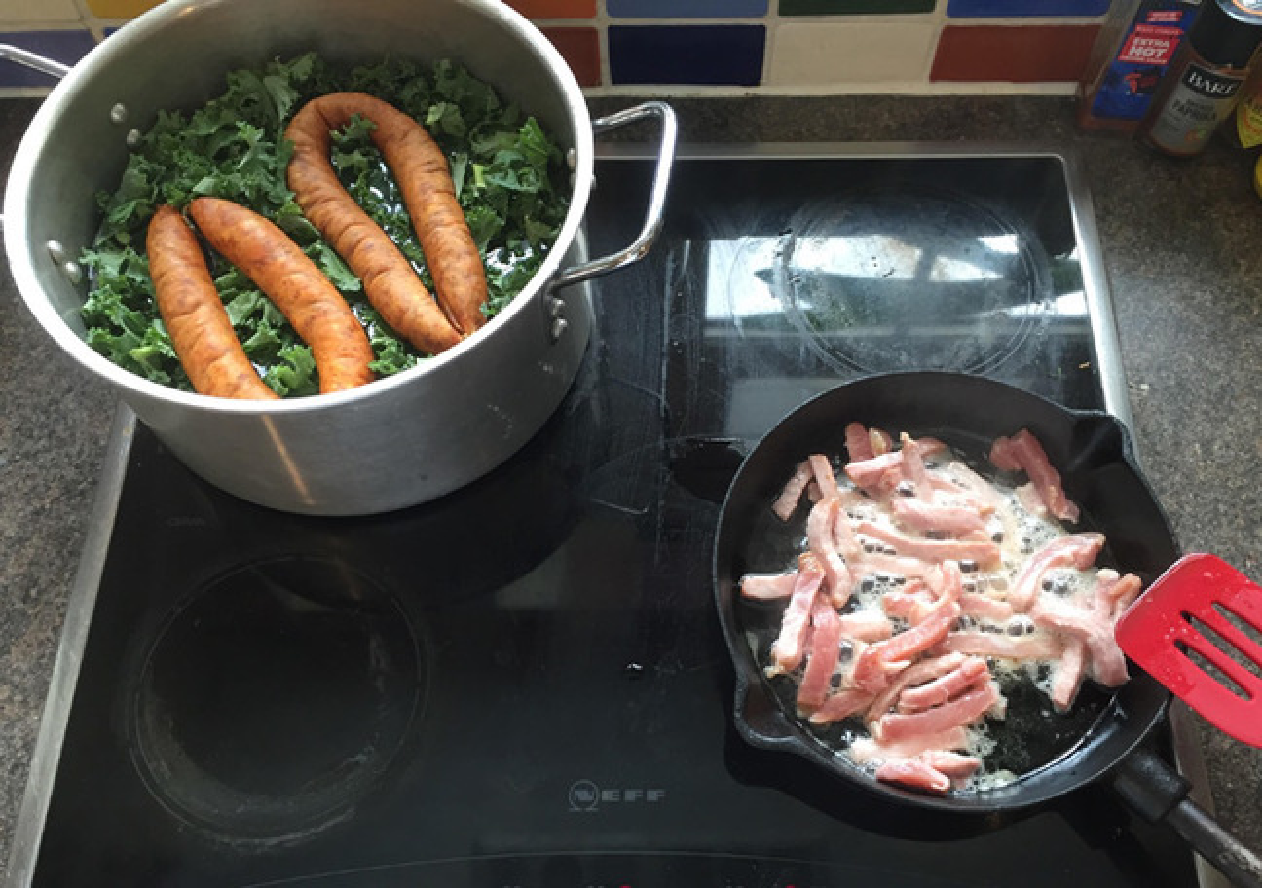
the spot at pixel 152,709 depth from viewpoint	0.871 m.
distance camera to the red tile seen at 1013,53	1.044 m.
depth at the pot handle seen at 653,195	0.840 m.
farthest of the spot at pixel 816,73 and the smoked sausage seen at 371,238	The spot at pixel 816,73.
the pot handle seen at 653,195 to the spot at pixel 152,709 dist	0.387 m.
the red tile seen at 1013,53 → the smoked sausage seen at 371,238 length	0.442 m.
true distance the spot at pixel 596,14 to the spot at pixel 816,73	0.157 m.
